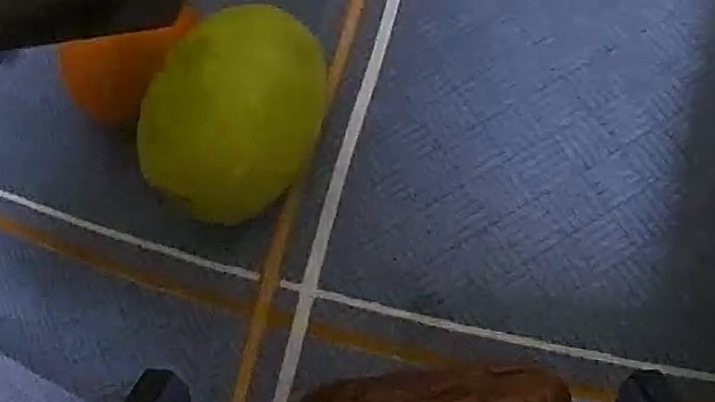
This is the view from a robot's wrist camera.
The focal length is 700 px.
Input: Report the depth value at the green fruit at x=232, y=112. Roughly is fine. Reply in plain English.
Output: From the lens, the green fruit at x=232, y=112 is about 5 in away.
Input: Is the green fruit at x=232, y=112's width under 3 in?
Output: Yes.
